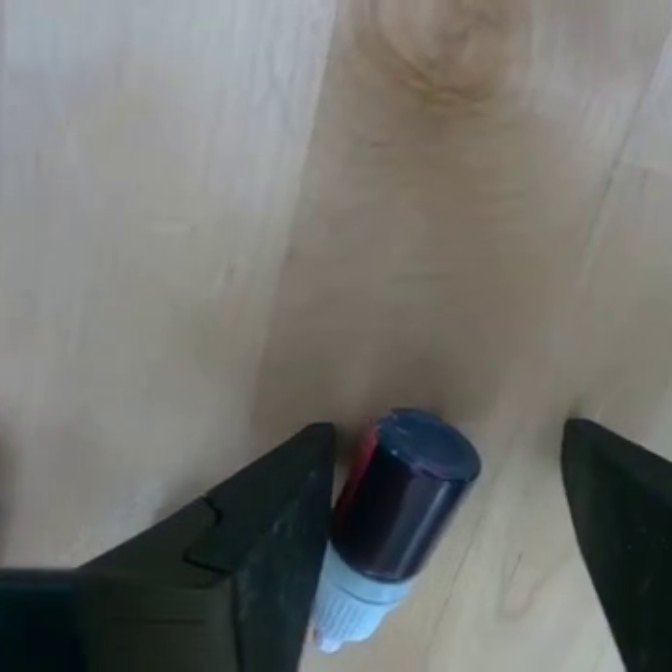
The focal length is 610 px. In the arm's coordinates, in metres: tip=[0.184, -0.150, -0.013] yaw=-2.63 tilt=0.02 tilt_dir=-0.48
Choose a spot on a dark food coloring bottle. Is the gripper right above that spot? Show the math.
Dark food coloring bottle: at (398, 504)
Going straight down, the gripper lands at: (431, 448)
Offset right in the picture ~ -0.006 m
Offset up in the picture ~ -0.001 m
Picture right, in the arm's axes = (cos(yaw), sin(yaw)) = (cos(-2.63), sin(-2.63)) = (-0.872, -0.490)
Picture up, in the arm's axes = (-sin(yaw), cos(yaw)) = (0.490, -0.872)
Move = offset right * picture right + offset up * picture up = -0.006 * (-0.872, -0.490) + (-0.001) * (0.490, -0.872) = (0.005, 0.004) m
Goal = tip + move = (0.184, -0.150) + (0.005, 0.004) = (0.189, -0.146) m
Length of the move = sqrt(0.005**2 + 0.004**2) = 0.006 m
Lined up (within 0.02 m)? 0.006 < 0.02, so yes
